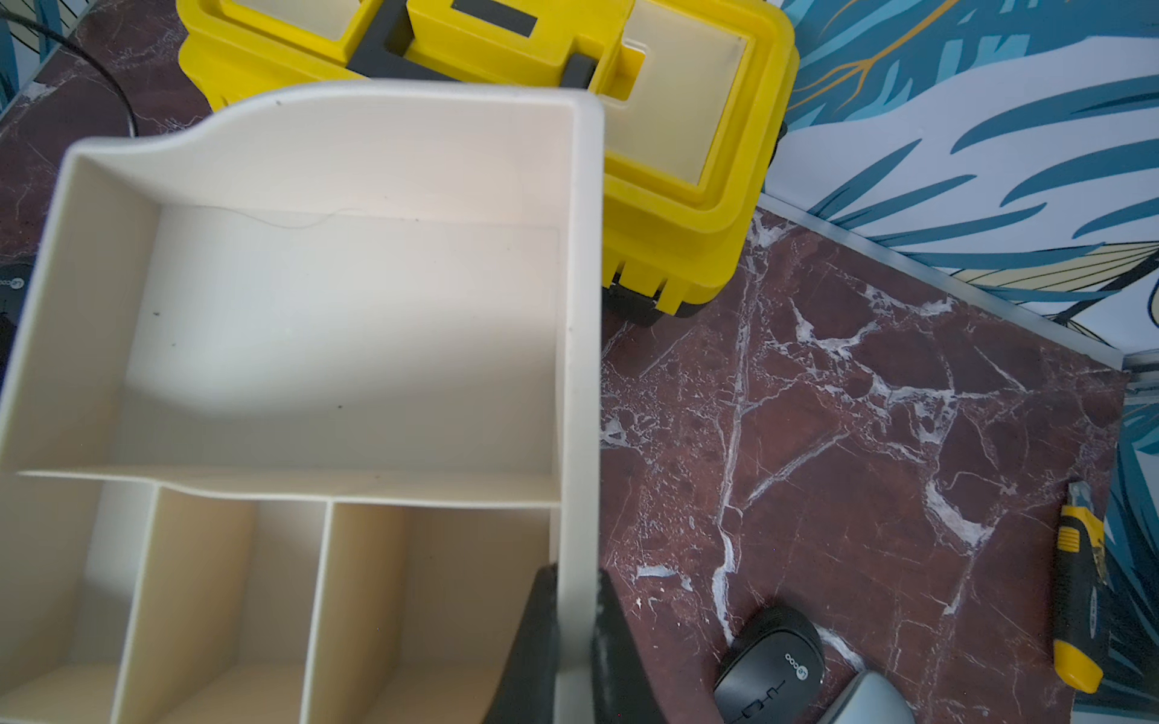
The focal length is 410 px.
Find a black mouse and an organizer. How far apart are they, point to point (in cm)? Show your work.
Black mouse: pixel (770, 677), depth ≈ 31.6 cm
Organizer: pixel (299, 405), depth ≈ 14.6 cm
Gap across the image ≈ 33.3 cm
Depth gap = 31.6 - 14.6 = 17.0 cm
Straight-line distance = √(gap across the image² + depth gap²) = √(33.3² + 17.0²) = 37.4 cm
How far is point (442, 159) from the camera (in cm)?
12.2
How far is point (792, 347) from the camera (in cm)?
39.3
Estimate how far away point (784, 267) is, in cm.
40.7
